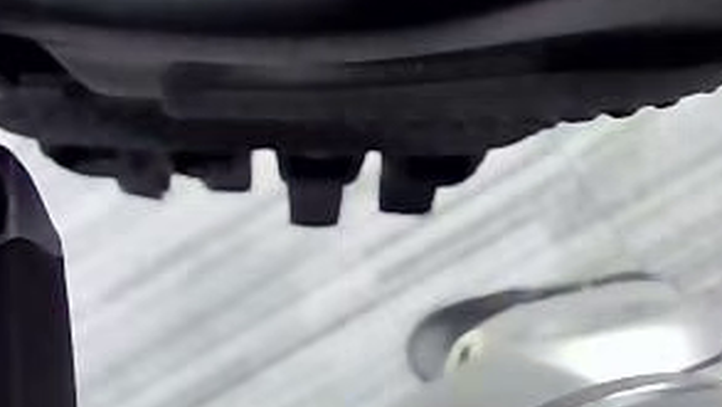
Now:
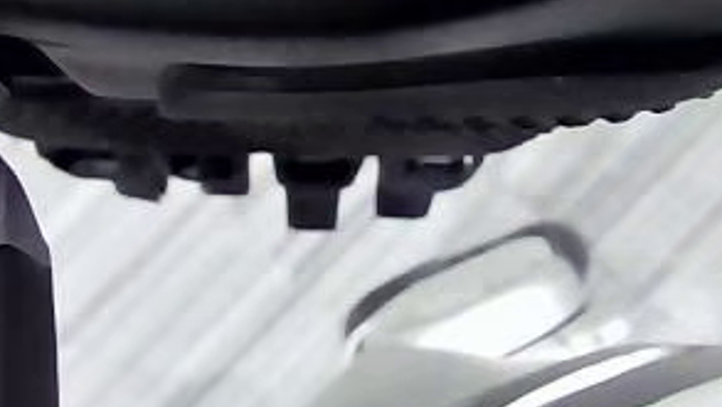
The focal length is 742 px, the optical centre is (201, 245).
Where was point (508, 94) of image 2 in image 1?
on the gripper
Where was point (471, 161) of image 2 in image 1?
on the gripper
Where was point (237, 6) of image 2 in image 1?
on the gripper
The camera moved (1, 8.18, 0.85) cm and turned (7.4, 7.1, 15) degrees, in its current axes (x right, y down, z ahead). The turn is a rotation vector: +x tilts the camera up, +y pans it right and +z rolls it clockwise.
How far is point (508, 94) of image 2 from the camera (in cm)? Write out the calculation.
Match in image 1: it moves with the camera, so can't triangulate
Estimated depth ≈ 7.0 cm
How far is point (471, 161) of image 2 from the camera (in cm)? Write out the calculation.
Match in image 1: it moves with the camera, so can't triangulate
Estimated depth ≈ 8.9 cm
